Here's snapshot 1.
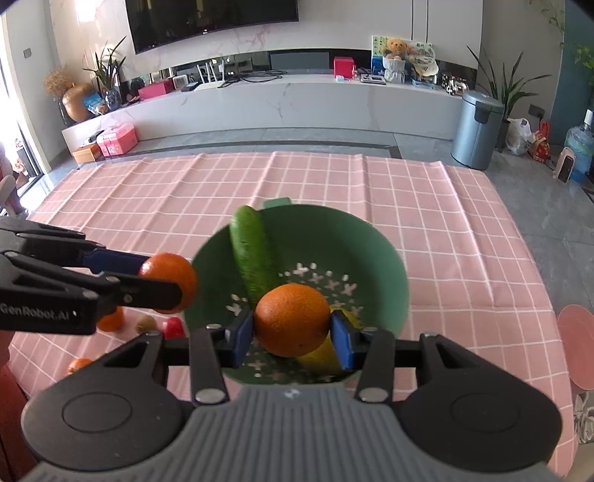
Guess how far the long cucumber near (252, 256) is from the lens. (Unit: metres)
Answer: ~0.250 metres
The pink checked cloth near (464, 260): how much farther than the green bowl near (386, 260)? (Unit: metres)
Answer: ~0.075 metres
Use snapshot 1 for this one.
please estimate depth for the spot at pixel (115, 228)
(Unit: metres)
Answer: ~0.426 metres
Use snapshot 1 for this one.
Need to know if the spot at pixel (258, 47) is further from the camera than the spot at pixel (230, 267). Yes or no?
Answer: yes
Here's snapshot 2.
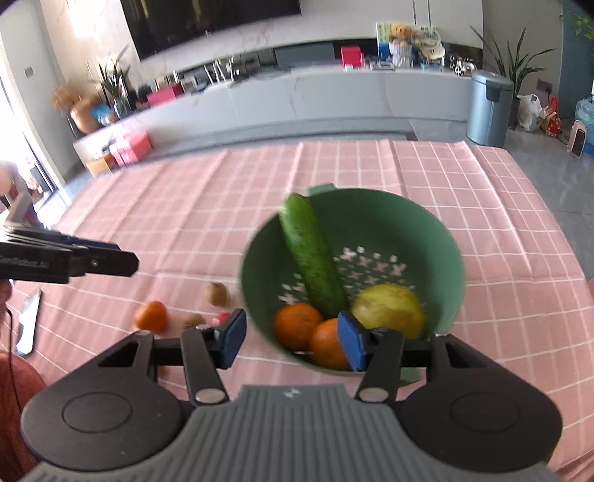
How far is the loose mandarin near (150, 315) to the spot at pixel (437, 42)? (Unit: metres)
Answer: ~1.927 metres
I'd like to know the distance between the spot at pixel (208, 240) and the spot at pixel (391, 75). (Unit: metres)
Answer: ~1.489 metres
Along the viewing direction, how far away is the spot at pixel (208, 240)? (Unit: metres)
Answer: ~0.397 metres
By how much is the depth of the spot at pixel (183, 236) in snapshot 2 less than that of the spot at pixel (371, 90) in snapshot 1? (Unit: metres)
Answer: 0.945 metres
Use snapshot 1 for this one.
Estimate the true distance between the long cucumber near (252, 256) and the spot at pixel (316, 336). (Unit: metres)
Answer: ~0.131 metres
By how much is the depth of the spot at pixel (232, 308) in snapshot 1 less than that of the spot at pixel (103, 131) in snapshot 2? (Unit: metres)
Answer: 1.481 metres
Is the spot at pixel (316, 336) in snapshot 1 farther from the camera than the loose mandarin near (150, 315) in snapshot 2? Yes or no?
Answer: no
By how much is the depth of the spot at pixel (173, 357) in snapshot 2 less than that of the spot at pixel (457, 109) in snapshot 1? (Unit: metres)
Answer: 1.219 metres
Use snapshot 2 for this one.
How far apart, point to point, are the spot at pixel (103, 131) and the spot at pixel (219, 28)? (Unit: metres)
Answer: ~1.283 metres
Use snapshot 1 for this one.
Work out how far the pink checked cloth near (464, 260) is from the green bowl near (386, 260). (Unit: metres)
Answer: ~0.163 metres
